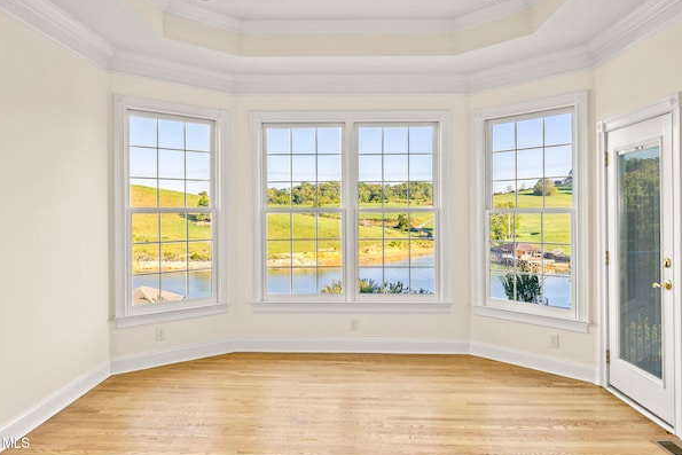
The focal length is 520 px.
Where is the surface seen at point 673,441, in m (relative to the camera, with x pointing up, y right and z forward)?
(-1.29, 2.00, 3.19)

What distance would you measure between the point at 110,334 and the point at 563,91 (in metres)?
4.37

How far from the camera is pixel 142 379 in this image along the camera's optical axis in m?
4.33

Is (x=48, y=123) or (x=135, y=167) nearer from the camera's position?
(x=48, y=123)

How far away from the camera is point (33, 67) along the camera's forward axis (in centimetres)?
333

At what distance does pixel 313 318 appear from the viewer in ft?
17.1

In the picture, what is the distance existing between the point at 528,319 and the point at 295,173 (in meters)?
2.57

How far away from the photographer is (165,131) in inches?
187

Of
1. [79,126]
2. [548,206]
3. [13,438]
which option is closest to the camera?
[13,438]

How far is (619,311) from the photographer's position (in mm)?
3985

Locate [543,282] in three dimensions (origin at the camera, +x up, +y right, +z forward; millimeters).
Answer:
(-486, 1795, 4669)

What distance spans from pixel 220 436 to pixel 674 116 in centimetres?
343

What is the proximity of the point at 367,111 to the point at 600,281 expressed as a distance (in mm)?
2547

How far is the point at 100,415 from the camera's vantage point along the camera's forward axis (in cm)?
359

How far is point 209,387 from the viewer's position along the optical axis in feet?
13.6

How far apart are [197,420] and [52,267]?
1.43 meters

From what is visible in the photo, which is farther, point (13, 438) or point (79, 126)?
point (79, 126)

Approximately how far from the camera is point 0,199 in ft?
9.95

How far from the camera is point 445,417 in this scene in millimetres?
3548

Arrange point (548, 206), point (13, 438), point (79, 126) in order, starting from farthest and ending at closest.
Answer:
point (548, 206)
point (79, 126)
point (13, 438)

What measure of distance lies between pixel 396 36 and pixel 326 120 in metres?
1.06

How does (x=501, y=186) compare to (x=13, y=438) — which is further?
(x=501, y=186)

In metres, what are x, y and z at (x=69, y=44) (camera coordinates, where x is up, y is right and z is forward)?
(1.32, -1.95, 3.74)
